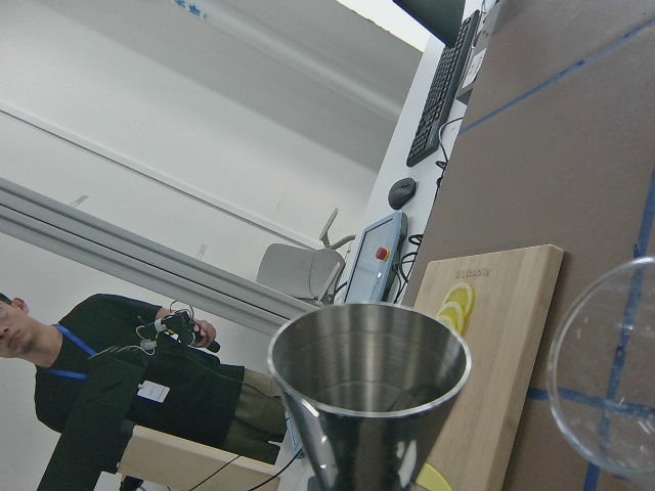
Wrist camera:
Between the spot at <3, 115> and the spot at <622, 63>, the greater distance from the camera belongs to the spot at <3, 115>.
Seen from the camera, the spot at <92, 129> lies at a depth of 246 cm.
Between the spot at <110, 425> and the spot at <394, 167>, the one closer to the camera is the spot at <110, 425>.
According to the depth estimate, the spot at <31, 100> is 240 cm from the camera.
